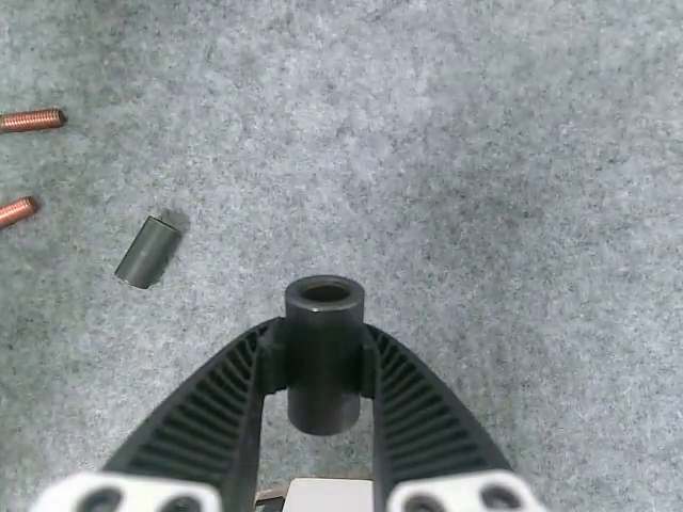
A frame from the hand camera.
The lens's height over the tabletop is 25.4 cm.
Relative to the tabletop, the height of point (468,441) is 16.5 cm.
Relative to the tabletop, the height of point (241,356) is 14.2 cm.
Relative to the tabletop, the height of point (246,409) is 15.6 cm.
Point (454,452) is 16.7 cm above the tabletop.
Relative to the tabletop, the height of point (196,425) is 16.2 cm.
